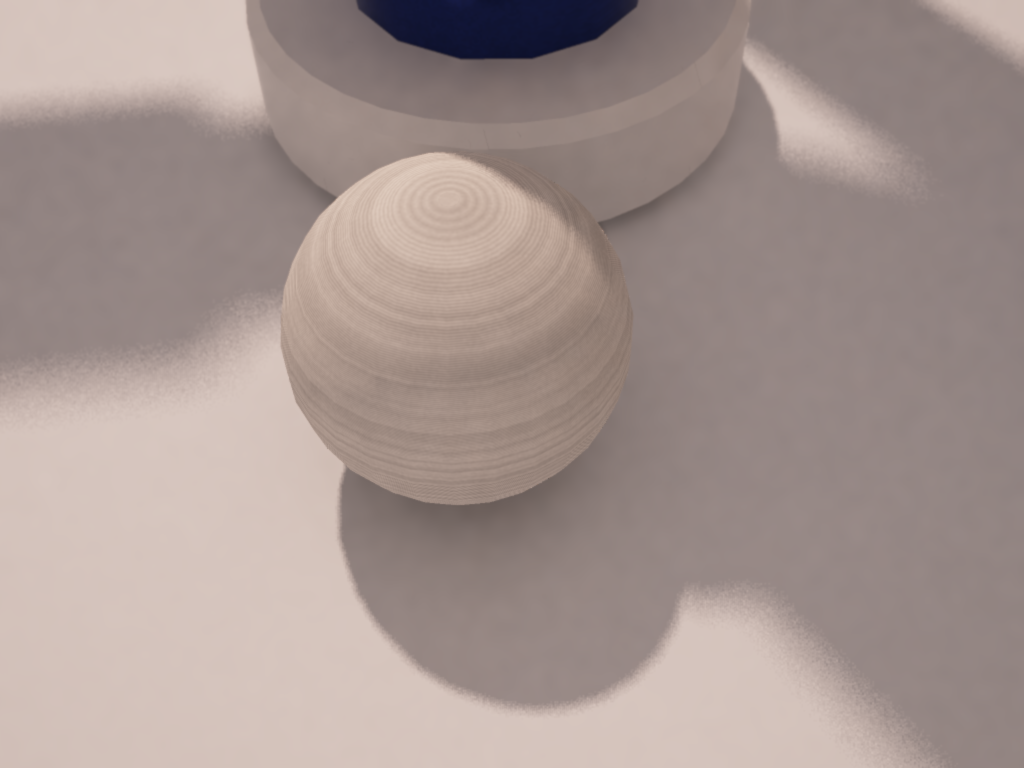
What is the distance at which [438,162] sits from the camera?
0.205m

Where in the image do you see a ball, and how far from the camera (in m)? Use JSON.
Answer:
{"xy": [456, 328], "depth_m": 0.188}

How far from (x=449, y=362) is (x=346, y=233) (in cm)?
3.0

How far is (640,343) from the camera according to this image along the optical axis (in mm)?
263

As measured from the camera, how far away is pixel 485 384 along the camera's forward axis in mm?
191

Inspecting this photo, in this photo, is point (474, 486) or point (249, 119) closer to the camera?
point (474, 486)

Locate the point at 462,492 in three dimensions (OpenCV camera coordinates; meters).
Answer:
(-0.009, 0.019, 0.207)

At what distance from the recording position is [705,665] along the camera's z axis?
0.704 feet

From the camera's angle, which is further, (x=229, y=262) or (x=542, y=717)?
(x=229, y=262)

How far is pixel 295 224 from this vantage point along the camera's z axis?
288 millimetres

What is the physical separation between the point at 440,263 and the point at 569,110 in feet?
0.279

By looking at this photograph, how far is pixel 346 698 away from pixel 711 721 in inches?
2.61

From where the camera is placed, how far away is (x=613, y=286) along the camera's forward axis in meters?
0.206

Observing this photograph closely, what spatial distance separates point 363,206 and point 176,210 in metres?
0.110

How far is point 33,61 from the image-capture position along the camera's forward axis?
0.330 meters

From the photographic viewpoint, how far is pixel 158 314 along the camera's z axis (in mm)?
270

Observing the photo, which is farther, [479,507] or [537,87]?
[537,87]

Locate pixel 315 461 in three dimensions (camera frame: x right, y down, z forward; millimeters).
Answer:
(-41, 16, 244)
